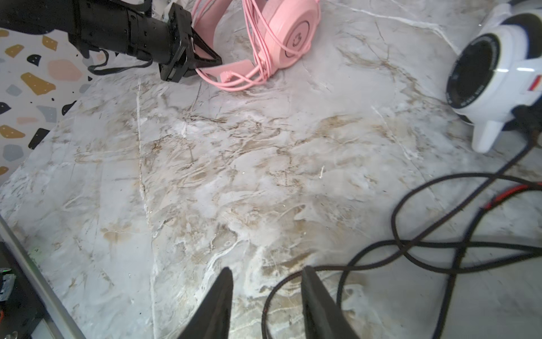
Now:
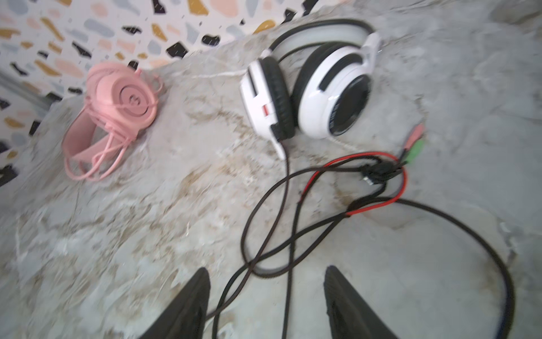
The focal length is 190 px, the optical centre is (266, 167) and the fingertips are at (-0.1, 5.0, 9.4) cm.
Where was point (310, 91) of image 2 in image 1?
out of view
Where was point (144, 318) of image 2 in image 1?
[261, 231]
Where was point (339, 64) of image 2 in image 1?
out of view
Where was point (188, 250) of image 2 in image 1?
[319, 193]
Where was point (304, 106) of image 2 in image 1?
out of view
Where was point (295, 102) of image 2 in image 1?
out of view
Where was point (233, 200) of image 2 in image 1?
[385, 167]
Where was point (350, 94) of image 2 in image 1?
out of view
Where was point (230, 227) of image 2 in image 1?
[376, 193]
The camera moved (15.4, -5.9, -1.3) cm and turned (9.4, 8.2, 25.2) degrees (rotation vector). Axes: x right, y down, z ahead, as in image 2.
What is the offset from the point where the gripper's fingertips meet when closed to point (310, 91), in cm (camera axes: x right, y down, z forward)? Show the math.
Match in image 1: out of view, so can't triangulate
Depth ≈ 19.1 cm
Right of the camera ≈ 4.4 cm
Down from the camera ≈ -7.2 cm
From the fingertips = (right, down, depth) − fingertips = (4.4, -7.2, 19.1) − (-0.1, 5.0, 9.4) = (4.5, -12.2, 9.7) cm
Between the fingers? no
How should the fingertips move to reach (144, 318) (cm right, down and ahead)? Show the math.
Match in image 1: (261, 231)
Lens distortion: small
Without the rotation = (261, 231) rotated by (-9.4, -8.2, -25.2) degrees = (270, 269)
Disparity in x = 270 − 144 = 126 px
Pixels from centre = 270 − 266 = 4 px
Depth = (focal length × move right − pixels from centre × move ahead) / disparity = (190 × 15.4 − 4 × (-1.3)) / 126 = (2926 − (-5.2)) / 126 = 2931.2 / 126 = 23.3 cm
Right of the camera ≈ -14.9 cm
Down from the camera ≈ 17.3 cm
From the fingertips = (right, down, depth) − fingertips = (-14.9, 17.3, 23.3) − (-0.1, 5.0, 9.4) = (-14.8, 12.3, 13.9) cm
Between the fingers? no
